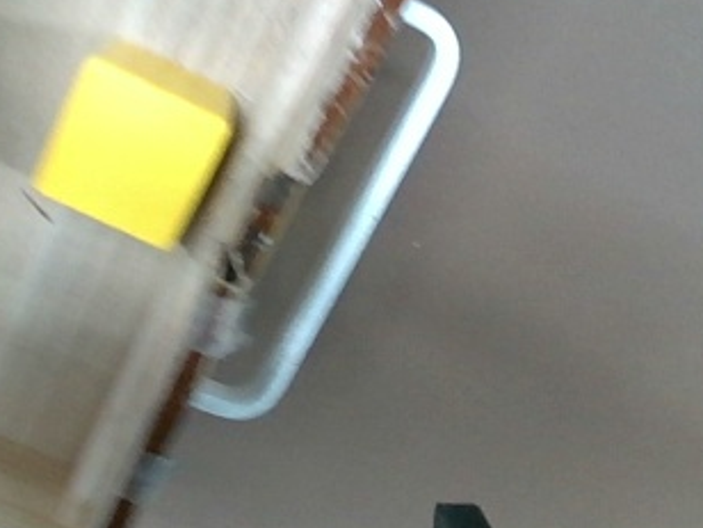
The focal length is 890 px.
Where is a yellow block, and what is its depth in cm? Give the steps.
Position in the image: (142, 131)
Endpoints: (64, 108), (213, 177)
Size in pixels = sqrt((213 - 64)^2 + (177 - 108)^2) = 164 px
True size: about 5.2 cm
Distance = focal length * true size / size in pixels = 890 * 5.2 / 164 = 28.2 cm
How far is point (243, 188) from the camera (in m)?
0.295
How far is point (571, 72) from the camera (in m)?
0.437
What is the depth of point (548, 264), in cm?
46.7
